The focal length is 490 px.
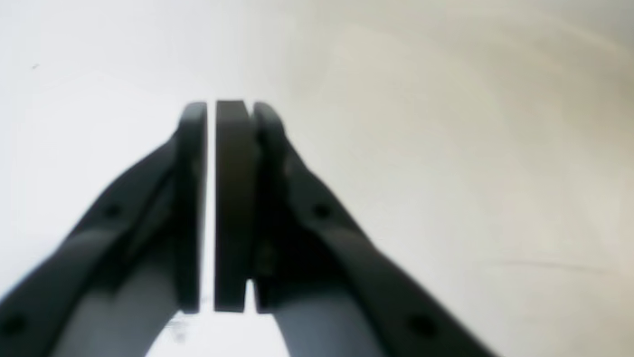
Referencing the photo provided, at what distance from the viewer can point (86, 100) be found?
18.8 centimetres

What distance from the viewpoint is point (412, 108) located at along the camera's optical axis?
19.1 cm

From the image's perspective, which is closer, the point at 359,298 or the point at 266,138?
the point at 359,298

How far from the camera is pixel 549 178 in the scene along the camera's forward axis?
18.5 centimetres

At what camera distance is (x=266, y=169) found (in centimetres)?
9.7

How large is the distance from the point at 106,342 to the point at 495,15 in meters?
0.189

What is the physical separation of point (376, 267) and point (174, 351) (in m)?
0.110

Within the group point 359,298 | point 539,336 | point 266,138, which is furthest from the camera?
point 539,336

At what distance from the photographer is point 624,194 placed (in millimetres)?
184

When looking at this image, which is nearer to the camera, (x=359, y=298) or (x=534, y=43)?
(x=359, y=298)

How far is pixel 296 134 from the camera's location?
0.609ft

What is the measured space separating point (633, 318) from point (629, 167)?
5.0cm

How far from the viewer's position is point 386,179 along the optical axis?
18.2 centimetres

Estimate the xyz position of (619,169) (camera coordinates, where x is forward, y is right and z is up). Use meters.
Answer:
(0.186, 0.100, 0.003)

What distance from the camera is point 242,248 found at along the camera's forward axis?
0.310 ft

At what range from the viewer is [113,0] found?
0.669ft

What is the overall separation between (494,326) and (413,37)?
0.108 meters

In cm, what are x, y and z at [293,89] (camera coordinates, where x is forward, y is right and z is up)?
(19.2, -1.0, 3.5)

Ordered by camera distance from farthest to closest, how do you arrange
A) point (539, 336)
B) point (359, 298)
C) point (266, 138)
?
point (539, 336) > point (266, 138) > point (359, 298)

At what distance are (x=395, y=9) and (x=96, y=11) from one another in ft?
0.420

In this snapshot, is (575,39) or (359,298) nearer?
(359,298)

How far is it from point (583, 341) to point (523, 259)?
1.12 inches

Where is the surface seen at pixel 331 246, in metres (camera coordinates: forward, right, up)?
(0.078, 0.002, -0.010)
